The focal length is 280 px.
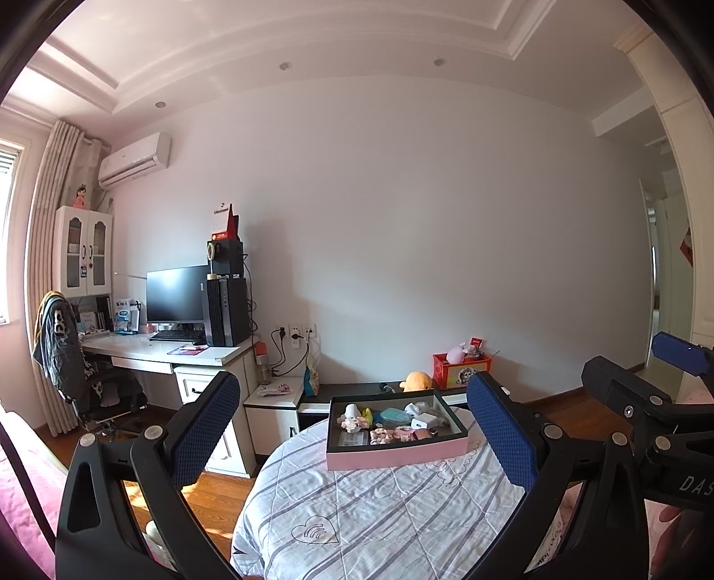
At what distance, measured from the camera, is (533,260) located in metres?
1.604

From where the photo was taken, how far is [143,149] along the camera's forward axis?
4.735 feet

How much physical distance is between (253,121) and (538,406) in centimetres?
298.8

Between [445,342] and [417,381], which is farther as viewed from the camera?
[445,342]

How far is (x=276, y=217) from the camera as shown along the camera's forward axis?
63.68 inches

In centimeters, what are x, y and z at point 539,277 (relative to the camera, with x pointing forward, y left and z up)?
(160.6, -132.5, 11.4)

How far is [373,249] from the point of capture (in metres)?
1.617

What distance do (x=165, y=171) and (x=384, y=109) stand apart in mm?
1704

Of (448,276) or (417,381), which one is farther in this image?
(448,276)

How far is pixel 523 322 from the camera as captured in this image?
63.63 inches

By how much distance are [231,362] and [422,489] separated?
112.5 cm

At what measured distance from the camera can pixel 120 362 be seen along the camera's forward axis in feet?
3.637

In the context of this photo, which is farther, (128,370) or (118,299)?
(118,299)

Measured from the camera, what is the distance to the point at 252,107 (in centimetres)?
158.8

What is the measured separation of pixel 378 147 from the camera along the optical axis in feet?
5.241

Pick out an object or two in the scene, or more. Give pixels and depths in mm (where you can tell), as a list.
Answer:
- white desk (141, 346): 1270 mm
- teal case (391, 417): 572 mm
- office chair (89, 384)
- white charger (424, 420): 524 mm
- striped quilt (383, 513): 314 mm
- pink tray (397, 457): 439 mm

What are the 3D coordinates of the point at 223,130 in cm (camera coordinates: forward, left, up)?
(159.9, 93.3, 119.5)

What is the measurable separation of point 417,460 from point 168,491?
1.658 feet
